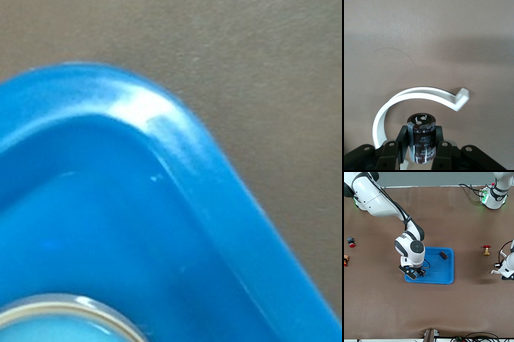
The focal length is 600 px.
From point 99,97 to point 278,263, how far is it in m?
0.059

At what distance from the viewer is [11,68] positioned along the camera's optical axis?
0.171 meters

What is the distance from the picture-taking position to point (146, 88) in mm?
146

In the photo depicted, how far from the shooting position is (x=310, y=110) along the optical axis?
0.607 ft

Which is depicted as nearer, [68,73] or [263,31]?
[68,73]

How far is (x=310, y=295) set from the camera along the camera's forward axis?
0.489 ft

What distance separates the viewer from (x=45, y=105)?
0.456ft

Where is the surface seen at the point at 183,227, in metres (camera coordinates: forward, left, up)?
(0.154, -0.003, -0.015)

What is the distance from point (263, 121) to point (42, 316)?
3.43 inches

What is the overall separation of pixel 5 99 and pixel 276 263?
7.6 cm

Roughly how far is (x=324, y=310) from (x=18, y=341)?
0.243 ft

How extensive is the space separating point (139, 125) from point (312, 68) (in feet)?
0.222

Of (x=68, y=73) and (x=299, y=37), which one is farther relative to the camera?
(x=299, y=37)

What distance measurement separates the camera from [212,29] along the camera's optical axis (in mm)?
182

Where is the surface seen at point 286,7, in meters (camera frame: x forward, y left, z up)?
(0.186, -0.034, 0.050)

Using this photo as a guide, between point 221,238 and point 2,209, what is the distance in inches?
2.36

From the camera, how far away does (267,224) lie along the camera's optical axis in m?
0.149

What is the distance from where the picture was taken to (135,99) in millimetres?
145

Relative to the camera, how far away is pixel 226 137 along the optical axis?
0.180 metres

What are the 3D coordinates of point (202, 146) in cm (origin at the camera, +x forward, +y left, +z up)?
(14.8, -0.8, 0.6)
